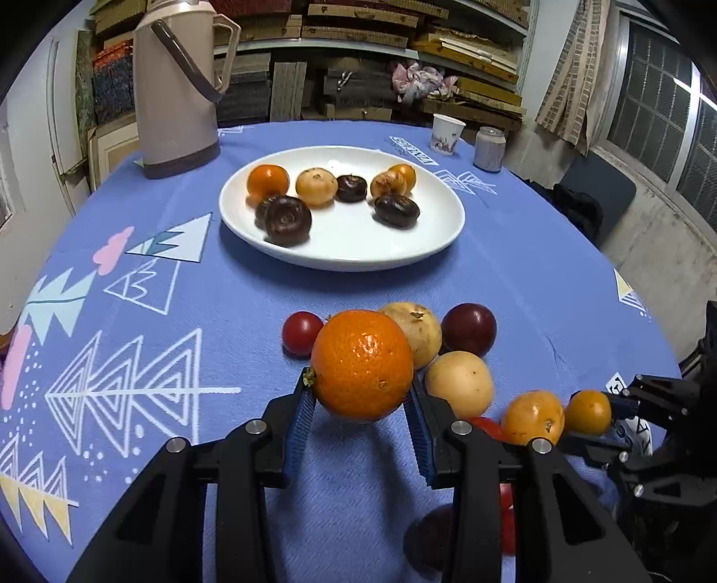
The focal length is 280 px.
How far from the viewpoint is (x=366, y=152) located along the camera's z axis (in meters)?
0.350

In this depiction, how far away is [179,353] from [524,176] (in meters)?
1.948

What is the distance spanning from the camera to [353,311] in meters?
0.113

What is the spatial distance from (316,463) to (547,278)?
0.304m

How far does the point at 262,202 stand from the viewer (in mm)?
237

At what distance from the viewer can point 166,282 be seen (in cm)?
20.0

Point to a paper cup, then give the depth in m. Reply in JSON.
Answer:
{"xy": [446, 133], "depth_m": 0.483}

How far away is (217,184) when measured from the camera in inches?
12.87

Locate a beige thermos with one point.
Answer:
(175, 90)

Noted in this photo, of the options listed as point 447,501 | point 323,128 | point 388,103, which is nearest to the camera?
point 447,501

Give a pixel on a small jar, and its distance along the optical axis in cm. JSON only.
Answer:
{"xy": [490, 149], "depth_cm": 45.5}

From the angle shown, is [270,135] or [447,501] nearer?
[447,501]

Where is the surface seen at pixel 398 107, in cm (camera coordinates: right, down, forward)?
(20.8, -107.0, 120.3)

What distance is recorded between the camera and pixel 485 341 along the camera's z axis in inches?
6.59

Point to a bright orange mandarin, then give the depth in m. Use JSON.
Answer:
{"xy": [362, 364], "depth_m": 0.093}

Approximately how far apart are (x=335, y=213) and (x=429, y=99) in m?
1.327

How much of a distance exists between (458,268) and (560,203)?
44.19 inches

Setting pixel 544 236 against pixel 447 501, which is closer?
pixel 447 501

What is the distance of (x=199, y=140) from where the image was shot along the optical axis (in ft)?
1.141

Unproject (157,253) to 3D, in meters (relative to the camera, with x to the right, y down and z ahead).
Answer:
(-0.206, -0.053, 0.223)

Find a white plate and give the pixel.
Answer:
(345, 254)

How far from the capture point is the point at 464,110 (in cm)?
115.7
